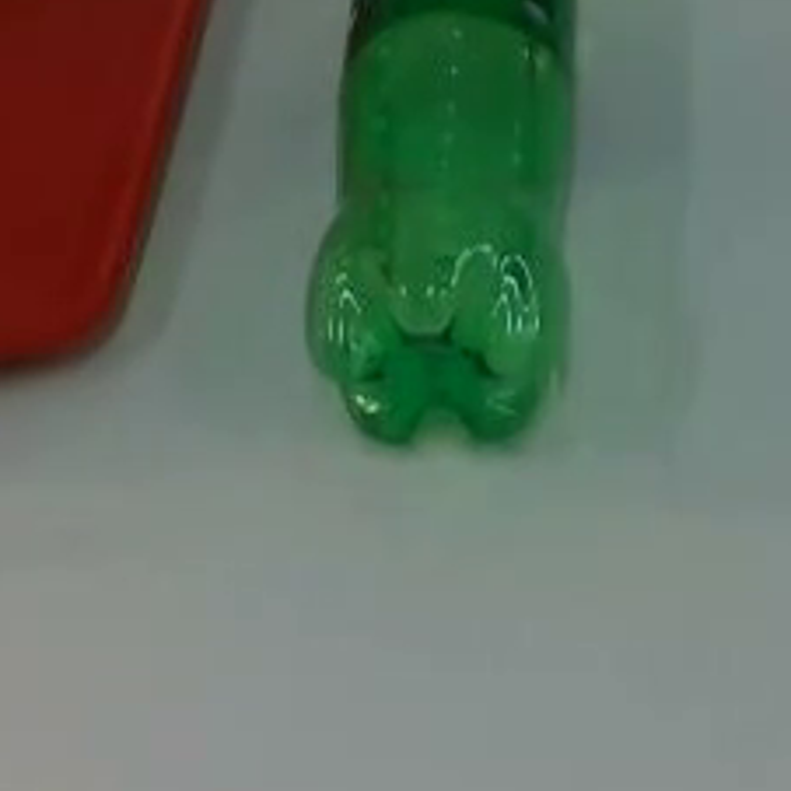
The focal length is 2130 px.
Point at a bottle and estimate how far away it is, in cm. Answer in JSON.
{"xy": [435, 292], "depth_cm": 47.9}
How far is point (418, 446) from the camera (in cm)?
51.1
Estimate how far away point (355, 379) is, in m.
0.49
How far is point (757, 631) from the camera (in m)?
0.47
